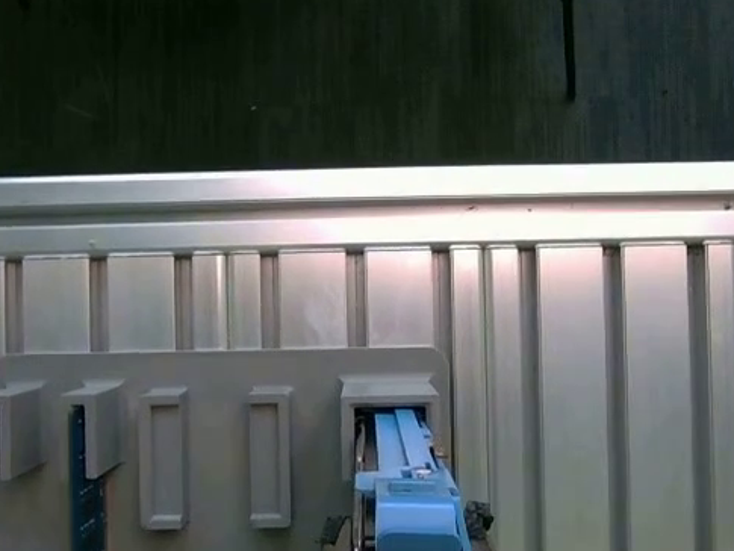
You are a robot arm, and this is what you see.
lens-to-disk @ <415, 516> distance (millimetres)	129
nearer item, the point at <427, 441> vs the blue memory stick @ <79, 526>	point at <427, 441>
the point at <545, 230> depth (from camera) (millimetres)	278
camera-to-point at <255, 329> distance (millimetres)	273
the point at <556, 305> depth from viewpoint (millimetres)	277
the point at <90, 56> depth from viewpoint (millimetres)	1101
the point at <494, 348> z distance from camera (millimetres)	276
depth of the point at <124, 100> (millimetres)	1099
